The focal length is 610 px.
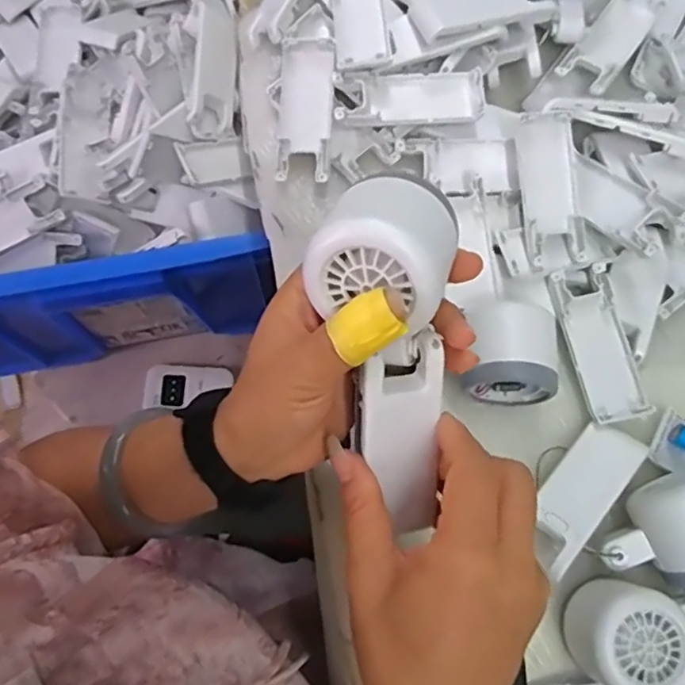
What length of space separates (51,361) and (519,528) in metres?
0.585

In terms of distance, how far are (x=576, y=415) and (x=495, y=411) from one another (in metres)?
0.053

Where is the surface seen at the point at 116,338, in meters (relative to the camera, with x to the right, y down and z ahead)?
(-0.240, -0.005, 0.642)

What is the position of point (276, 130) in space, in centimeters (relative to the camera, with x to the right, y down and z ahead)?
(-4.8, -15.5, 44.2)

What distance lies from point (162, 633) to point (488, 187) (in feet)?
1.156

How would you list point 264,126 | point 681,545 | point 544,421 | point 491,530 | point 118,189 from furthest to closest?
point 118,189
point 264,126
point 544,421
point 681,545
point 491,530

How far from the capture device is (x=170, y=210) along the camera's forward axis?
1.722ft

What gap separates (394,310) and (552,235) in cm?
22.4

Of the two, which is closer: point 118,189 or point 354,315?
point 354,315

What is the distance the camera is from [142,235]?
531mm

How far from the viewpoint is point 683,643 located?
32.7cm

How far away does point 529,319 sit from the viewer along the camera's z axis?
1.241 feet

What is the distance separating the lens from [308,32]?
1.467 feet

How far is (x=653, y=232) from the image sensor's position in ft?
1.414

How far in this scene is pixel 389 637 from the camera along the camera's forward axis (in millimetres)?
237

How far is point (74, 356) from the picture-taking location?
2.209 feet

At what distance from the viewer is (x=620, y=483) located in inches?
14.63

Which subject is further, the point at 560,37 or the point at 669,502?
the point at 560,37

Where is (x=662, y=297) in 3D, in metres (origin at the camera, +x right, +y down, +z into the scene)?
(0.222, -0.031, 0.421)

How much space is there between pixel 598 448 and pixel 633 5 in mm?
351

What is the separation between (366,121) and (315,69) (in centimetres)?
5.7

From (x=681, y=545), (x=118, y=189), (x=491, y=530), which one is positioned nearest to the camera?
(x=491, y=530)

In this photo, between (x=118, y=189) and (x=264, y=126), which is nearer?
(x=264, y=126)
